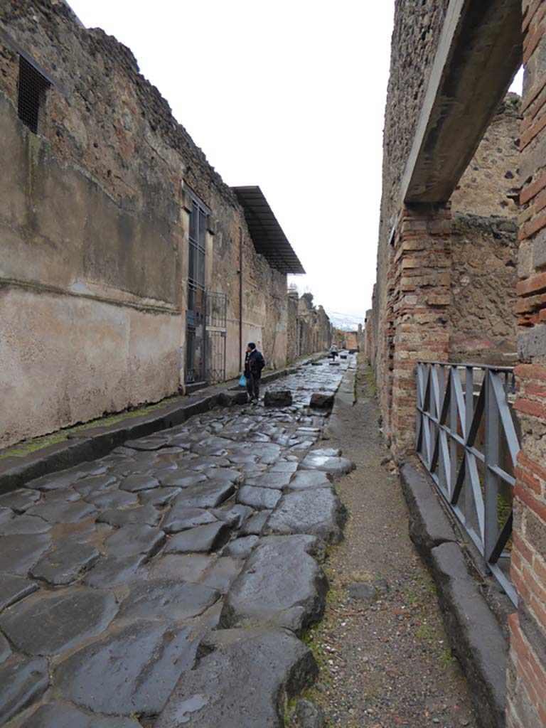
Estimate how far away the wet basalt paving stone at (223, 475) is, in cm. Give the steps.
Endpoints: (207, 471), (242, 478)
Actual span ≈ 33.0 cm
Apparent span = √((242 − 207)² + (478 − 471)²) = 36 px
Focal length ≈ 400 px
Depth = focal length × actual span ÷ apparent span = 400 × 33.0 ÷ 36 = 366.7 cm
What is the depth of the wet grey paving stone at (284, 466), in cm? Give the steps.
Endpoints: (269, 467), (297, 467)
Actual span ≈ 27.0 cm
Apparent span = 297 − 269 = 28 px
Depth = focal length × actual span ÷ apparent span = 400 × 27.0 ÷ 28 = 385.7 cm
